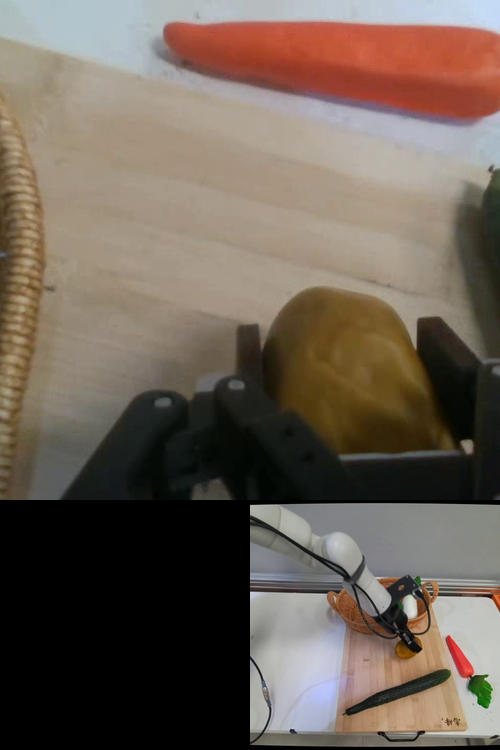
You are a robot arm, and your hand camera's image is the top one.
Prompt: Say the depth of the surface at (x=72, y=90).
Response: Its depth is about 28.4 cm.

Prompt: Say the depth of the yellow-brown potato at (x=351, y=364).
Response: Its depth is about 15.8 cm.

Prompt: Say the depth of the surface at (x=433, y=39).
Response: Its depth is about 29.8 cm.

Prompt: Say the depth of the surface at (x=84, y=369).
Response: Its depth is about 24.6 cm.

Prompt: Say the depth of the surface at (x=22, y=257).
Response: Its depth is about 17.7 cm.

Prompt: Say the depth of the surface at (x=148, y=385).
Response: Its depth is about 24.8 cm.

